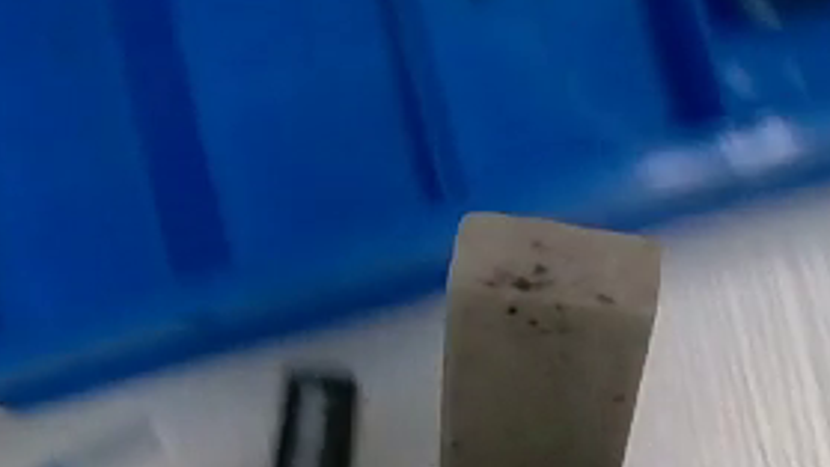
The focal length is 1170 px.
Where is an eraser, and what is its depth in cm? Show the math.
Pixel: (548, 370)
Opposite edges: (442, 405), (628, 431)
Size in pixels = √((628 − 442)² + (431 − 405)²) = 188 px
Real size ≈ 2.0 cm
Distance = focal length × real size ÷ size in pixels = 1170 × 2.0 ÷ 188 = 12.4 cm
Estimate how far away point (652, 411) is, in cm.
37.9
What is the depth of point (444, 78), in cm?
39.0
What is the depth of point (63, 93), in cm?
39.7
